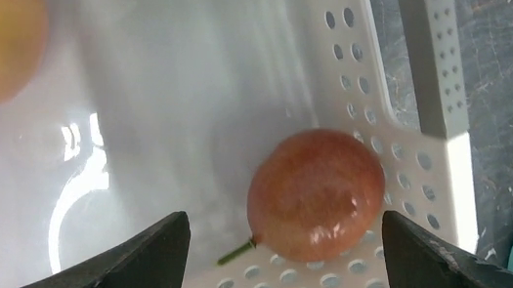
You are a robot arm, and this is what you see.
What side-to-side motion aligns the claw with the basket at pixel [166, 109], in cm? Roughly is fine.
5 cm to the left

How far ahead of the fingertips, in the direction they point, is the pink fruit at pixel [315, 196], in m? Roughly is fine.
0.01 m

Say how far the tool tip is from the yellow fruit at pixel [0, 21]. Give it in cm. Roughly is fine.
11 cm

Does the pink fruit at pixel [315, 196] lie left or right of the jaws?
right

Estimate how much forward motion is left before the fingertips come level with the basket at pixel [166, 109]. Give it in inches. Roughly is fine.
2 in

